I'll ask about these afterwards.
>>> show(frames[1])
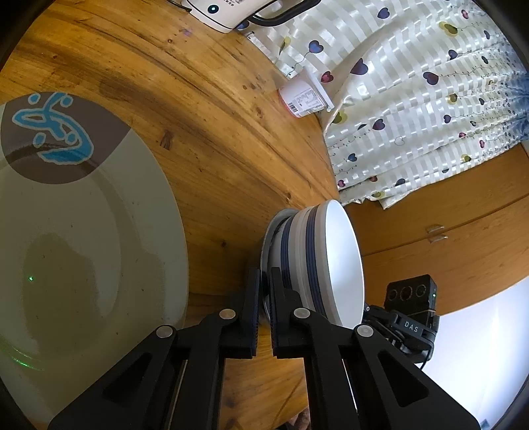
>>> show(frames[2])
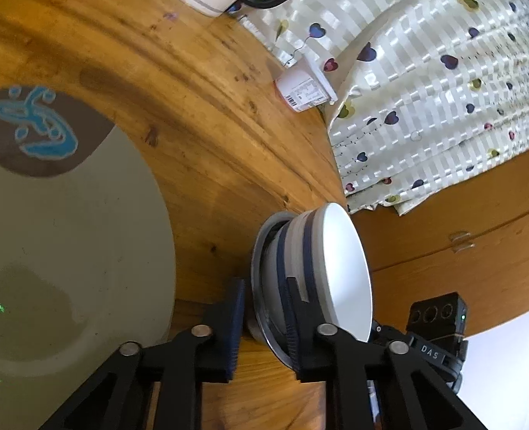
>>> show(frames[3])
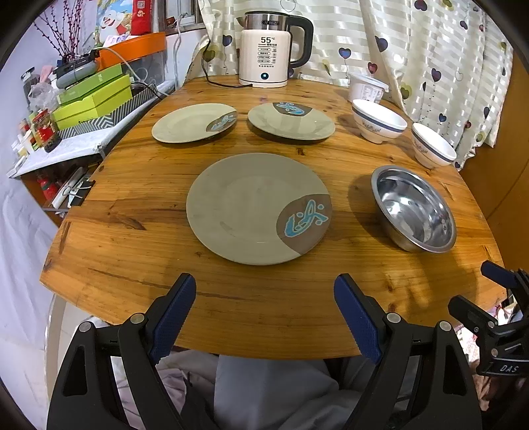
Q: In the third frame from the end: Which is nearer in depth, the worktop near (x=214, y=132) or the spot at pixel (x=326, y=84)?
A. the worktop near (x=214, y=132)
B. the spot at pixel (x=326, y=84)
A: A
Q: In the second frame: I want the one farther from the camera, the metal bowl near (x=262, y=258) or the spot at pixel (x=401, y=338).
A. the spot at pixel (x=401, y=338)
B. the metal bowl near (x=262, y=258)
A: A
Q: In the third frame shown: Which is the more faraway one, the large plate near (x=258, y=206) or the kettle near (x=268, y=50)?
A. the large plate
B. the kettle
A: B
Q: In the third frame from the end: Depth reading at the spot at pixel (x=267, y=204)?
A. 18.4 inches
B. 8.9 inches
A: B
